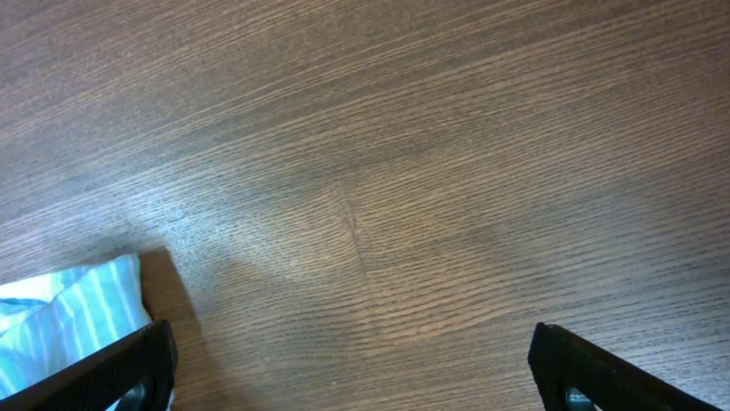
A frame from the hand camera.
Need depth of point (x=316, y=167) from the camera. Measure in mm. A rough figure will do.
223 mm.
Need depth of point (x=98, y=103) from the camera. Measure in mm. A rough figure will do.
249 mm.
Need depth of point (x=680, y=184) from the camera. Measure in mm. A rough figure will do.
191 mm.
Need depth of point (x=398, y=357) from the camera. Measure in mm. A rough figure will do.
213 mm.
